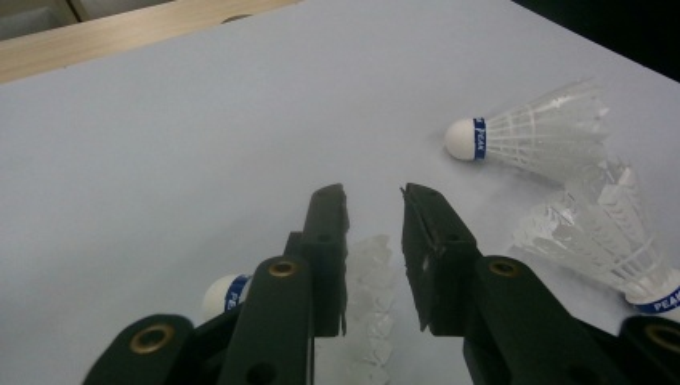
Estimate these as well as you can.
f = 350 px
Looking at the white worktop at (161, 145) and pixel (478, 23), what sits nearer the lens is the white worktop at (161, 145).
